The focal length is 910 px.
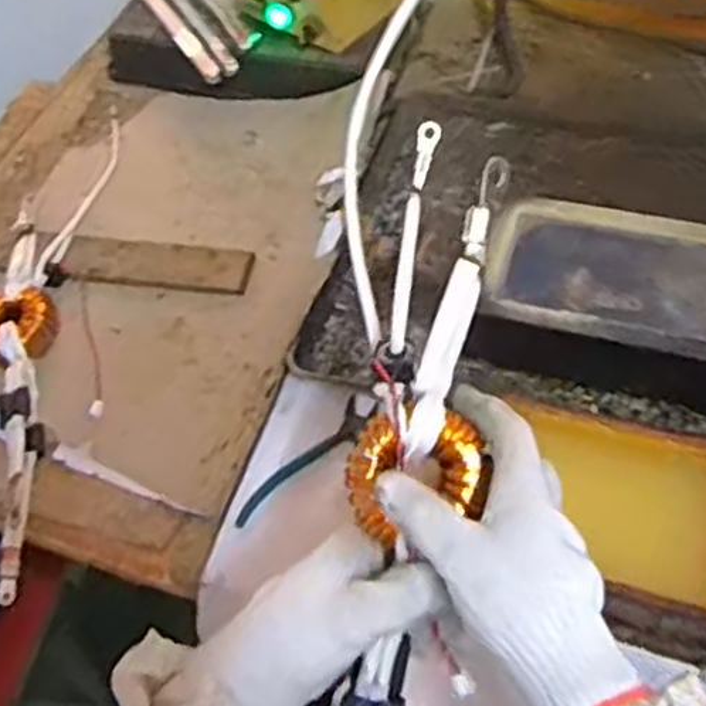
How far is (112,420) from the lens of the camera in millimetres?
862

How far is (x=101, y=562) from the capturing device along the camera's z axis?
79.1 cm

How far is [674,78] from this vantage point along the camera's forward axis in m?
1.04

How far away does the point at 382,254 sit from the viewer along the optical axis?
85.1cm

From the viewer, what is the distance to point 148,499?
79.9 cm

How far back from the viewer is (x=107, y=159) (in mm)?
1055

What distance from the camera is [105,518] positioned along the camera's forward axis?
800mm

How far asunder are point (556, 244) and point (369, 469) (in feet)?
1.20

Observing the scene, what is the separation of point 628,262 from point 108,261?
1.753 ft

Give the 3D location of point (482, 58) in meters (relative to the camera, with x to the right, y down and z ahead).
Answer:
(0.161, -0.367, 1.086)

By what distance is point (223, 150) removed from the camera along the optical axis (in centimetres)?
104.4

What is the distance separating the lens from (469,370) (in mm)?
816

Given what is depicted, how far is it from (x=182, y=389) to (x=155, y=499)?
0.382ft

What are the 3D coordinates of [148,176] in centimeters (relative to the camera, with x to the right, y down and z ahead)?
(-23.6, -20.6, 102.8)

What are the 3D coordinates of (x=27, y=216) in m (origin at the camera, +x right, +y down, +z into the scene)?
(-0.363, -0.156, 1.001)

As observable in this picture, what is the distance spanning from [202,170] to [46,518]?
42.5cm

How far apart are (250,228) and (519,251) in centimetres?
32.2
